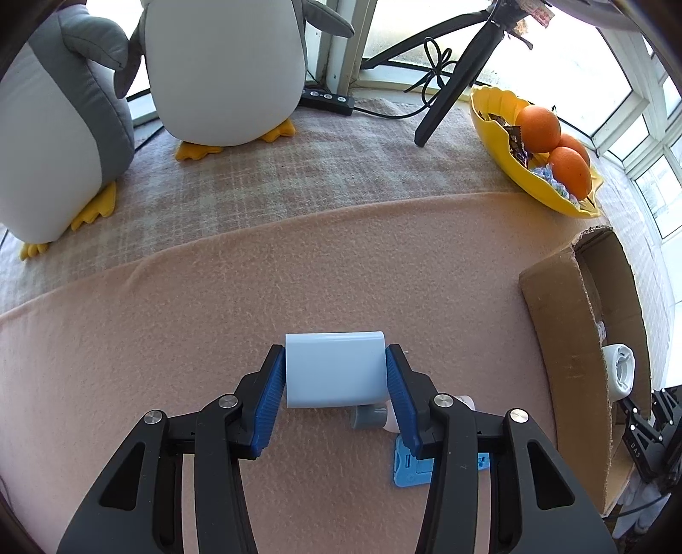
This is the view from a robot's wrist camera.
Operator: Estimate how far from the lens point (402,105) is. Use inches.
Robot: 9.5
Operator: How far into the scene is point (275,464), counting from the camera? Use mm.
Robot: 116
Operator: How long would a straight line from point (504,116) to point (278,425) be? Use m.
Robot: 0.432
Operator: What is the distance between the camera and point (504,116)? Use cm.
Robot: 25.5
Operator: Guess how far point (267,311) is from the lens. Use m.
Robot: 0.145
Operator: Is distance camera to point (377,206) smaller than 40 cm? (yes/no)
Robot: yes
